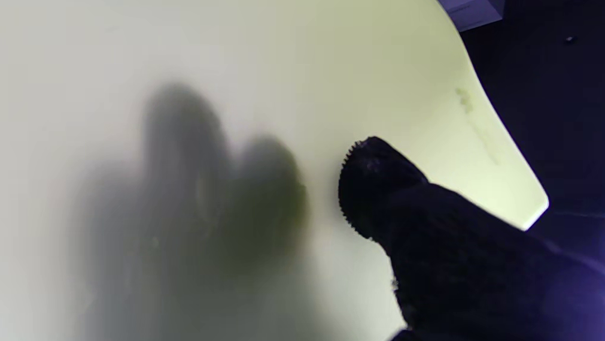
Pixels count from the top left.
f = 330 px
quick q: the point at (583, 118) farther from cam than the point at (520, 51)?
No
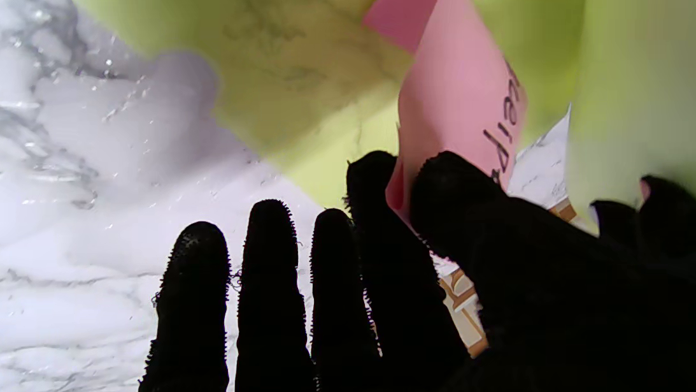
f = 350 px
quick q: the point at (352, 36) farther from cam than the point at (107, 23)?
Yes
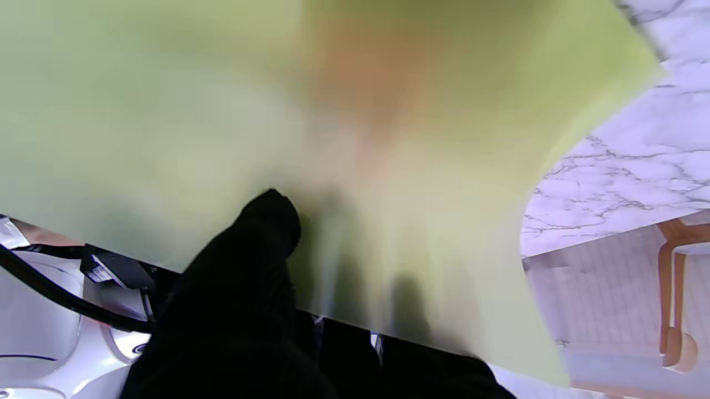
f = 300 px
quick q: the point at (568, 200) farther from cam than the point at (626, 143)?
Yes
